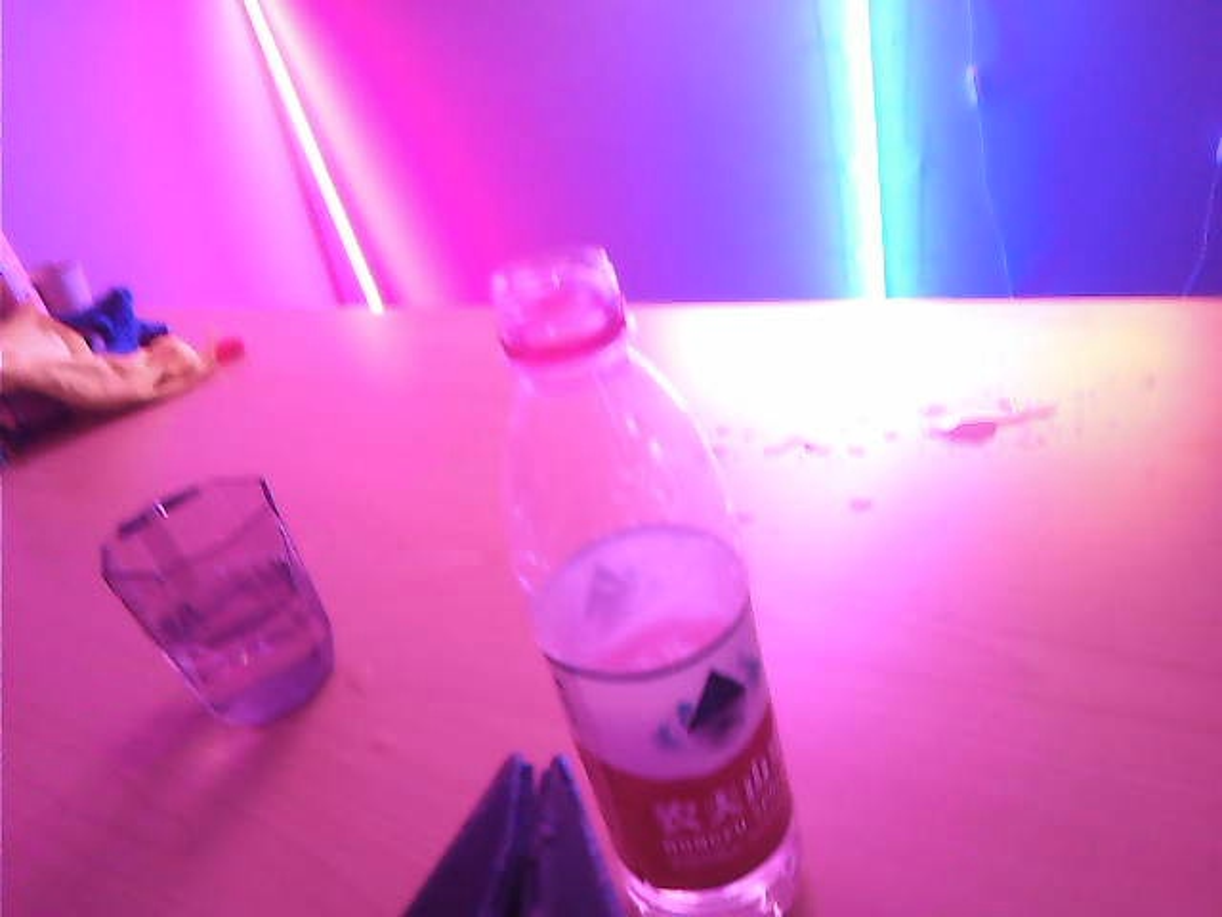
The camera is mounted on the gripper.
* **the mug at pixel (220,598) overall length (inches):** 4.9
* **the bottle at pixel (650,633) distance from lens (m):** 0.228
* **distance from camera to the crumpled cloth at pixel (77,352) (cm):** 92.5
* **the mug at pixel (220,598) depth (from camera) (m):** 0.398
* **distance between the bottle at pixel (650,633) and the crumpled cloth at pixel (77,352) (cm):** 92.3
